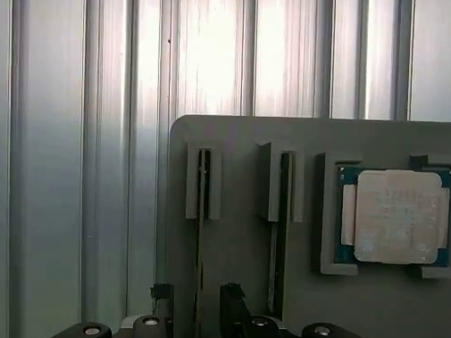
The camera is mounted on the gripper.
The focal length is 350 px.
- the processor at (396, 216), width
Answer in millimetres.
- 50 millimetres
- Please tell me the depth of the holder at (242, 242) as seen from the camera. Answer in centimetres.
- 17.6 centimetres
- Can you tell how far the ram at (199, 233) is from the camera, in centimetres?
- 15.7 centimetres
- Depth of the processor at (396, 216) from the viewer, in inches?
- 6.3 inches
